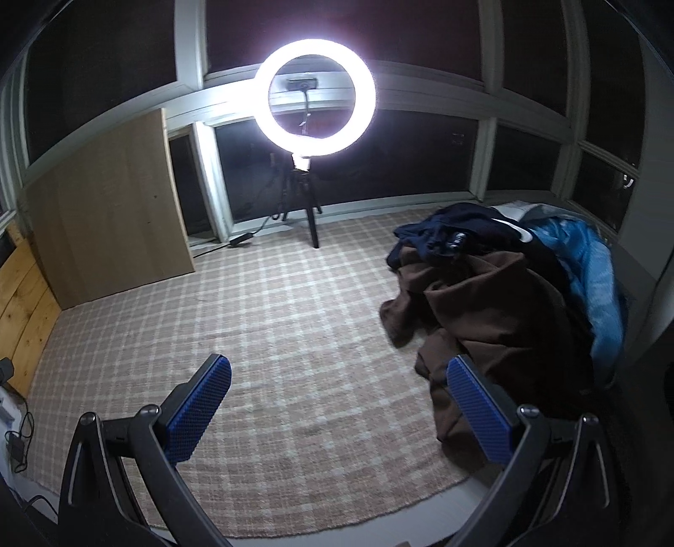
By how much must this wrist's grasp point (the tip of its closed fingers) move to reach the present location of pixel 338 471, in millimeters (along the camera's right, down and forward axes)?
(-4, 212, 136)

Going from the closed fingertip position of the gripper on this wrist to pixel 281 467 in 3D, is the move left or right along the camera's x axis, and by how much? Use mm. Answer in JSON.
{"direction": "left", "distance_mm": 80}

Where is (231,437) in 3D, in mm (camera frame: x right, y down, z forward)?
(-162, 238, 307)

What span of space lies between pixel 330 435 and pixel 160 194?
60.8 cm

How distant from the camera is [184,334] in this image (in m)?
0.46

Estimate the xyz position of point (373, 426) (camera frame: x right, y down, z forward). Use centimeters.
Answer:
(4.5, 20.4, 31.3)

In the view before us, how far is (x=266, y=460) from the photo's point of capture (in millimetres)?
283

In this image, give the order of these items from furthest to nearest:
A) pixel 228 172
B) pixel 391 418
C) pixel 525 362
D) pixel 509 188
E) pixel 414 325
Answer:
pixel 509 188 > pixel 228 172 > pixel 414 325 > pixel 391 418 > pixel 525 362

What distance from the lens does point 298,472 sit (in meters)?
0.27

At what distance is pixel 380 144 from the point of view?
2.354 ft

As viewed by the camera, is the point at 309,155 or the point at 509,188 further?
the point at 509,188

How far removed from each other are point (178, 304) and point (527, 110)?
140.3 cm

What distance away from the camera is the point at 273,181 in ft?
2.28

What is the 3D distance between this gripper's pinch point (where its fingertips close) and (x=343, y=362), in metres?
0.29

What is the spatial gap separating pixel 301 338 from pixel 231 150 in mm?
524

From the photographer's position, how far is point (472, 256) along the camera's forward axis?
0.33 m

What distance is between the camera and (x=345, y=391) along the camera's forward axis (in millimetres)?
362

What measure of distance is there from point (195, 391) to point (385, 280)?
500 millimetres

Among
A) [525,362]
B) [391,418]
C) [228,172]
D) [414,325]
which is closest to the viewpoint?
[525,362]

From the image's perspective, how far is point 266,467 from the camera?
0.900 feet

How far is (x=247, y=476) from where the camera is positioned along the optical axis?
0.859 ft

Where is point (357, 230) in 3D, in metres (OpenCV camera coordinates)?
(0.047, -0.131, 0.719)

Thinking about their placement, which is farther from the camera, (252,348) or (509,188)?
(509,188)

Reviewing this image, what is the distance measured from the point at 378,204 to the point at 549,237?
548 mm

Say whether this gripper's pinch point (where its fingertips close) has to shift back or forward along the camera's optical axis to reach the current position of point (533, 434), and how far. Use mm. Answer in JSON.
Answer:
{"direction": "back", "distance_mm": 80}

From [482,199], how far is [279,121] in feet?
2.74

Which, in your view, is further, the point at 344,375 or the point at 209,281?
the point at 209,281
